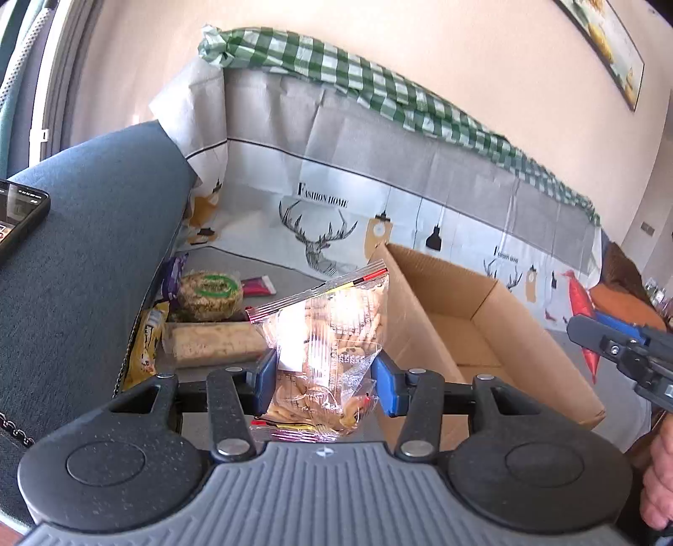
[INFO] the printed cloth at x=337, y=189 or the long pale bar at x=215, y=342 farther away: the printed cloth
[INFO] distance camera to point x=539, y=59: 736 millimeters
[INFO] the open cardboard box at x=484, y=336 distance from the round rice cake pack at x=210, y=294: 488 millimeters
[INFO] depth of the round rice cake pack at x=210, y=294: 351 millimeters
[INFO] point x=481, y=369 depth from viewpoint: 454 millimeters
[INFO] measured distance the dark blue sofa armrest at x=84, y=260 to point x=374, y=123: 649 millimeters
[INFO] the green checked cloth at x=379, y=88 ↔ the printed cloth at x=337, y=189 distance: 259 millimeters
[INFO] the dark blue sofa armrest at x=84, y=260 observed depth: 166 millimeters
